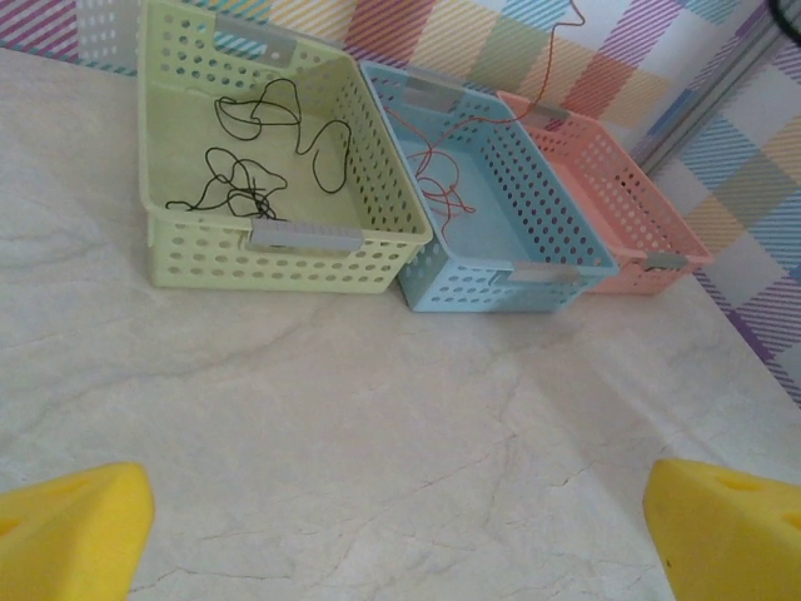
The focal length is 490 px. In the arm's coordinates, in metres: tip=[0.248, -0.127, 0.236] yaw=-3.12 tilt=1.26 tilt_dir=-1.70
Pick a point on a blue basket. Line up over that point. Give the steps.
Blue basket: pixel (538, 272)
Where the gripper would land: below the picture
Error right in the picture: about 0.190 m
Error up in the picture: about 0.270 m
Picture right, in the arm's axes = (cos(yaw), sin(yaw)) = (cos(-3.12), sin(-3.12)) = (-1.000, -0.022)
Picture up, in the arm's axes = (-sin(yaw), cos(yaw)) = (0.022, -1.000)
Move = error right * picture right + error up * picture up = 0.190 * (-1.000, -0.022) + 0.270 * (0.022, -1.000) = (-0.184, -0.274) m
Goal = tip + move = (0.248, -0.127) + (-0.184, -0.274) = (0.064, -0.401) m
Length of the move = sqrt((-0.184)^2 + (-0.274)^2) = 0.330 m
Lined up before moving (within 0.02 m)? 0.330 >= 0.02, so no
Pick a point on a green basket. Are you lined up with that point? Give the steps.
Green basket: pixel (307, 236)
Where the gripper would land: below the picture
Error right in the picture: about -0.006 m
Error up in the picture: about 0.224 m
Picture right, in the arm's axes = (cos(yaw), sin(yaw)) = (cos(-3.12), sin(-3.12)) = (-1.000, -0.022)
Picture up, in the arm's axes = (-sin(yaw), cos(yaw)) = (0.022, -1.000)
Move = error right * picture right + error up * picture up = -0.006 * (-1.000, -0.022) + 0.224 * (0.022, -1.000) = (0.011, -0.224) m
Goal = tip + move = (0.248, -0.127) + (0.011, -0.224) = (0.259, -0.351) m
Length of the move = sqrt(0.011^2 + (-0.224)^2) = 0.224 m
Lined up (within 0.02 m)? 0.224 >= 0.02, so no
